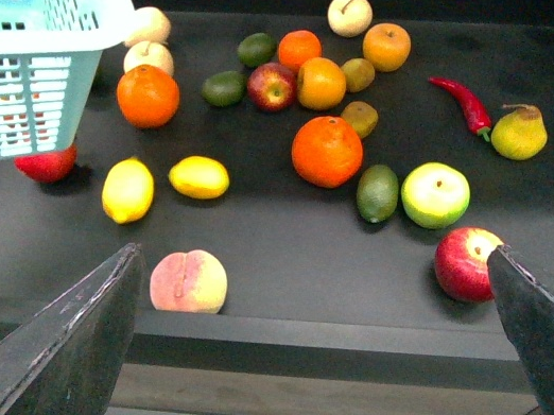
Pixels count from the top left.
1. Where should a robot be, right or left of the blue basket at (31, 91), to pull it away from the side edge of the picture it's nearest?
right
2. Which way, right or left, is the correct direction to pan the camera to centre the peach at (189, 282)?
left
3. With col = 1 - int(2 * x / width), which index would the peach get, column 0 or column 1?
column 1
